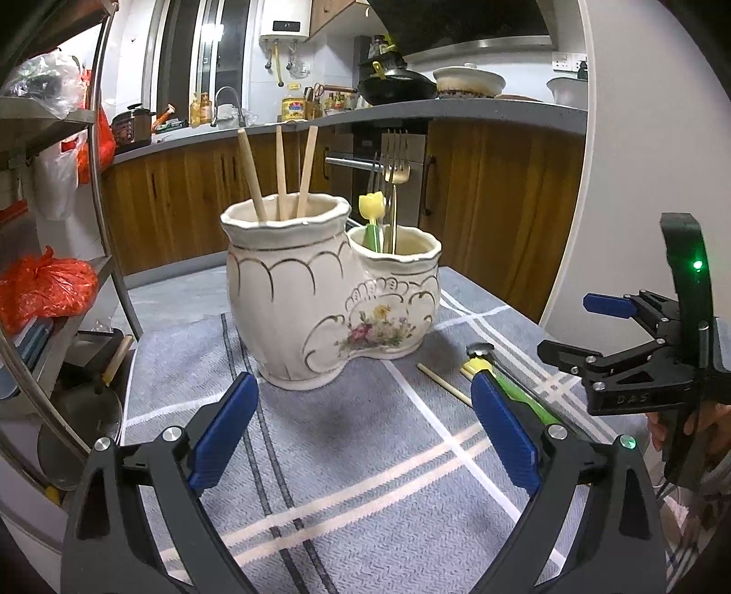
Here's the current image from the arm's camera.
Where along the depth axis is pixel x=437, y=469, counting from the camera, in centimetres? About 15.5cm.
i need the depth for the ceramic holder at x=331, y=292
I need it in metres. About 0.169m.
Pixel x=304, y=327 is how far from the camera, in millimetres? About 167mm.
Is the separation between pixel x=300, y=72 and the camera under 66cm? No.
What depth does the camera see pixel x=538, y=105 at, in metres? About 0.300m.
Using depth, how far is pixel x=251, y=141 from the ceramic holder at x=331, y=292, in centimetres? About 149.8cm.
